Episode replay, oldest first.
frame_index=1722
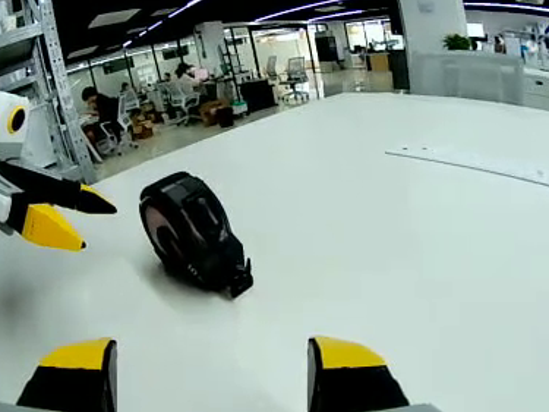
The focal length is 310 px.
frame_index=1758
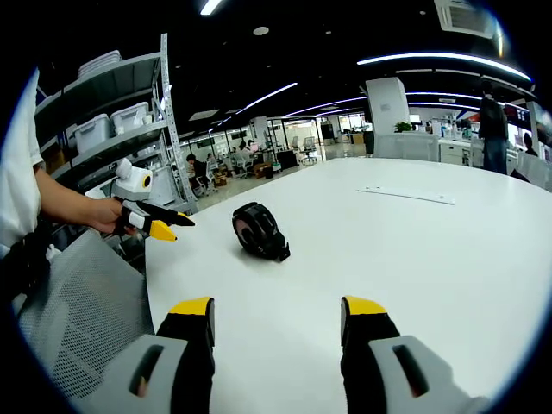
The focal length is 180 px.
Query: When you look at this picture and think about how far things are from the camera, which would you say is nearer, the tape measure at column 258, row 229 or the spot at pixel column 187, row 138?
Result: the tape measure at column 258, row 229
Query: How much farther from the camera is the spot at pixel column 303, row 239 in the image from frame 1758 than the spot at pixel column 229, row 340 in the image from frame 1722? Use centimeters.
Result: 13.8 centimeters
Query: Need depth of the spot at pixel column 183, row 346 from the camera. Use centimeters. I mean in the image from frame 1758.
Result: 5.2 centimeters
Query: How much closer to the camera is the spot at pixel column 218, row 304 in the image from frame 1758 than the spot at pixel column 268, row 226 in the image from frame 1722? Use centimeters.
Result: 10.4 centimeters
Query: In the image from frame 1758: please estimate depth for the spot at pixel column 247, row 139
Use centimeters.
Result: 520.5 centimeters
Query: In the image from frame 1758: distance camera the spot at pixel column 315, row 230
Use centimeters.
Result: 34.8 centimeters
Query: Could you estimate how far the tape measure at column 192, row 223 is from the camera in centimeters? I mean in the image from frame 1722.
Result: 21.7 centimeters
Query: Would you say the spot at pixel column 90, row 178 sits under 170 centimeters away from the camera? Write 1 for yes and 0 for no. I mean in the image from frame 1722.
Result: 1
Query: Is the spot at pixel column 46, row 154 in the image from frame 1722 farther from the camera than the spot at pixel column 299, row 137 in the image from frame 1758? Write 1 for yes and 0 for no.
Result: 0
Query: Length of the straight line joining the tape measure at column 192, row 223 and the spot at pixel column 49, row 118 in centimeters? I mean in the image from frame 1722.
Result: 114.0 centimeters
